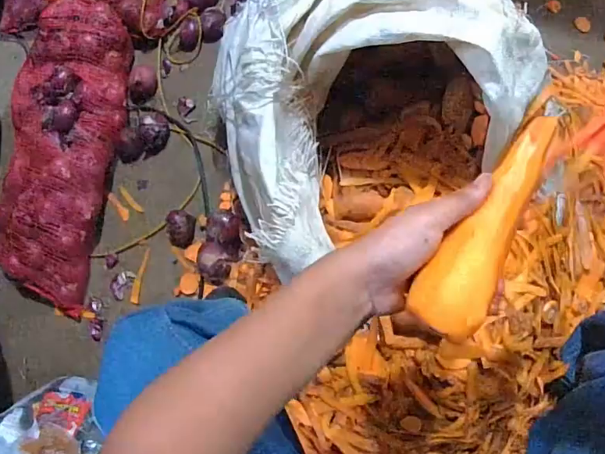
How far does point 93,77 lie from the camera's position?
840 mm

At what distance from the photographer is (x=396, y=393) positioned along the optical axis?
58.1 cm

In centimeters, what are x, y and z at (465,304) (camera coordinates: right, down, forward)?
(9.7, 4.7, 27.6)

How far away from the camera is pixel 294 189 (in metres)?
0.623

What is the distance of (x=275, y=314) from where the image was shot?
0.960 feet

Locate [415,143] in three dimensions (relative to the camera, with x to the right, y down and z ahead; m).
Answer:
(0.163, -0.123, 0.688)

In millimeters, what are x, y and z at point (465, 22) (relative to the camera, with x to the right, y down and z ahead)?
(159, -217, 451)

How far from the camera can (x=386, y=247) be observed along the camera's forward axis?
279 mm

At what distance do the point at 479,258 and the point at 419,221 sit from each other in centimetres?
4.4

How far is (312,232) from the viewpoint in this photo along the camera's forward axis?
617 millimetres

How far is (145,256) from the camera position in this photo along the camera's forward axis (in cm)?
89.2

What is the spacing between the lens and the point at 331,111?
2.511 feet

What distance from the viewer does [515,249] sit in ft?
1.910
